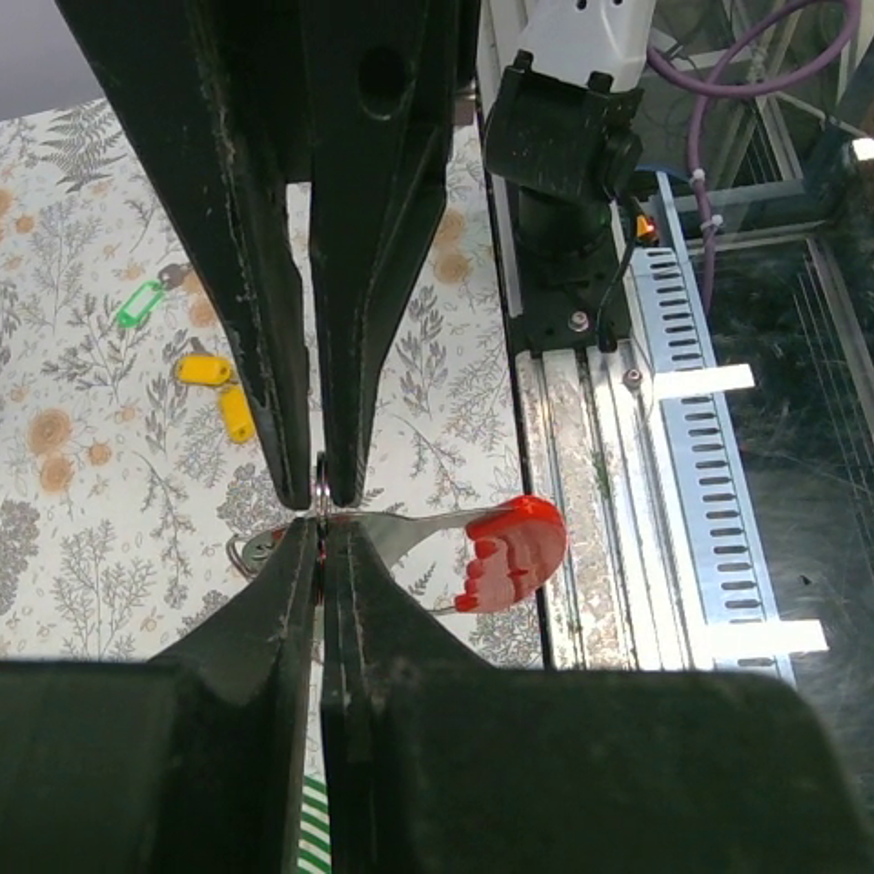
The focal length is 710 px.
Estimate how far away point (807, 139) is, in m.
0.525
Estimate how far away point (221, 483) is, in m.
0.522
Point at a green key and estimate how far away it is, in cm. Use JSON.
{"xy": [152, 292], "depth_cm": 60.7}
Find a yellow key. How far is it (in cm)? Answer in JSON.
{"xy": [235, 428], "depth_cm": 53.1}
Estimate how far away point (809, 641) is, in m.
0.398
